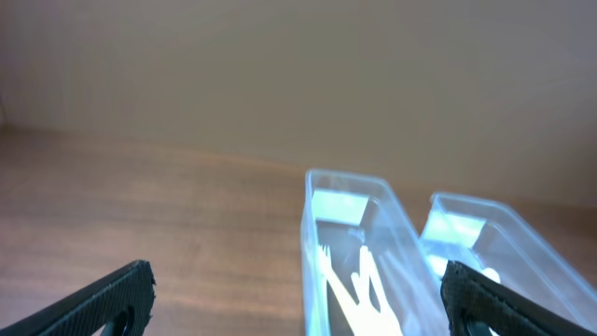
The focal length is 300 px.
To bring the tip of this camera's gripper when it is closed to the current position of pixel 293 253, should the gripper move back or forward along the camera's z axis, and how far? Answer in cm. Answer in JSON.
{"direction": "forward", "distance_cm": 34.5}

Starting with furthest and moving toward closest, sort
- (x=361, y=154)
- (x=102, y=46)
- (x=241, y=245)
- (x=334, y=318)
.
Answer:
(x=361, y=154), (x=102, y=46), (x=241, y=245), (x=334, y=318)

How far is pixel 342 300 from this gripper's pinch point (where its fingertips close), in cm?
32.3

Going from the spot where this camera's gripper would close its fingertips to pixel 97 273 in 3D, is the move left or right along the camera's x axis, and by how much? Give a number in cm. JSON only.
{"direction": "left", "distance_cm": 23.5}

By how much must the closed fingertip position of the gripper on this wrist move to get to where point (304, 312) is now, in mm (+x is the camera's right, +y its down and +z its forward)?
(7, 137, 265)

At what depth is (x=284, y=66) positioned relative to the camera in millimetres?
574

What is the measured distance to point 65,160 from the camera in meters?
0.530

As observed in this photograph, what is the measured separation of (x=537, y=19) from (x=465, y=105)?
0.183 meters

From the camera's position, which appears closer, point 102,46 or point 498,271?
point 498,271

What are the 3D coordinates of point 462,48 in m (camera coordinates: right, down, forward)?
(0.308, -0.229, 0.567)

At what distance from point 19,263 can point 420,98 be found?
0.678 m

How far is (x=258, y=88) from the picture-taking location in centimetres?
59.3

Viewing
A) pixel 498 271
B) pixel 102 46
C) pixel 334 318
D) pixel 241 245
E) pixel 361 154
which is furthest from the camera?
pixel 361 154

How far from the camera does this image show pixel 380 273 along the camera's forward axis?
43.6 cm

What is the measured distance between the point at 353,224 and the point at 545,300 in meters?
0.276

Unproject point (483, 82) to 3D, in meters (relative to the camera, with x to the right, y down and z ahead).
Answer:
(0.371, -0.174, 0.603)

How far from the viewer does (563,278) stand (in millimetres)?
382

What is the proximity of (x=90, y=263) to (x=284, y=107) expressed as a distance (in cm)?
41.3

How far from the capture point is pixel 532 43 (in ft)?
1.857

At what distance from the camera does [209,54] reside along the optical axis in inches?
21.95

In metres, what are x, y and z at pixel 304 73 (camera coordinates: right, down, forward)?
(0.010, -0.184, 0.582)

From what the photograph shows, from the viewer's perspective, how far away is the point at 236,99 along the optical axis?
0.603 m

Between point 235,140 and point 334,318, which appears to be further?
point 235,140

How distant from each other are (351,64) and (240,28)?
214mm

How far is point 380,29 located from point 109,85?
52.1cm

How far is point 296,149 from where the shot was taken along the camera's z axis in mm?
665

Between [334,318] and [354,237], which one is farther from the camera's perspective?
[354,237]
